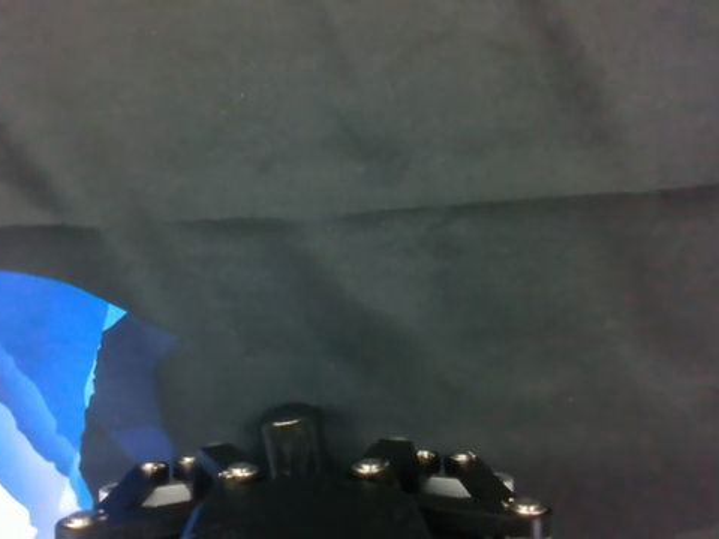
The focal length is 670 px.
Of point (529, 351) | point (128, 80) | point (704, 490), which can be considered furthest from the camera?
point (704, 490)

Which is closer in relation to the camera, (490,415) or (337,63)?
(337,63)

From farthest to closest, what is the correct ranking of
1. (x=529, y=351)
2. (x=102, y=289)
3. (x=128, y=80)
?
(x=529, y=351) → (x=102, y=289) → (x=128, y=80)

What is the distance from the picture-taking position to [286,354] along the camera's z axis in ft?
0.92

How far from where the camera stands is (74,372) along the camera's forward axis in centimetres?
27.1

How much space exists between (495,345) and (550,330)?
0.02 metres

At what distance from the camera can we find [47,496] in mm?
286

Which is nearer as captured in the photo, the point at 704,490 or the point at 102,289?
the point at 102,289

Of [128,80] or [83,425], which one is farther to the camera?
[83,425]

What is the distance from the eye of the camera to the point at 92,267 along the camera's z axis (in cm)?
26.0

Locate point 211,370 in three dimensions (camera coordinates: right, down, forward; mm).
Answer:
(-61, 42, 278)

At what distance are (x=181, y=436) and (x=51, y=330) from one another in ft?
0.23

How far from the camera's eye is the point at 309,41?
9.69 inches

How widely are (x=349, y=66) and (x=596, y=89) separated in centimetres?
9.4

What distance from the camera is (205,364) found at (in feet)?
0.91

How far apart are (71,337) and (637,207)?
0.23 metres

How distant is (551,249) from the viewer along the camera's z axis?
0.28m

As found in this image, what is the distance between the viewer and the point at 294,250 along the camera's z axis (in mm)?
267

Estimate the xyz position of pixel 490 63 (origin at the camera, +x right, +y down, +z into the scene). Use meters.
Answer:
(0.049, -0.077, 0.256)

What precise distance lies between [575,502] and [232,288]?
0.18m

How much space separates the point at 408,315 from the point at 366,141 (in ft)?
0.24

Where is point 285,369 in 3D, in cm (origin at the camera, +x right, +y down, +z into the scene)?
(-3.1, 4.2, 28.1)

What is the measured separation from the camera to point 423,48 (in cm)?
25.1
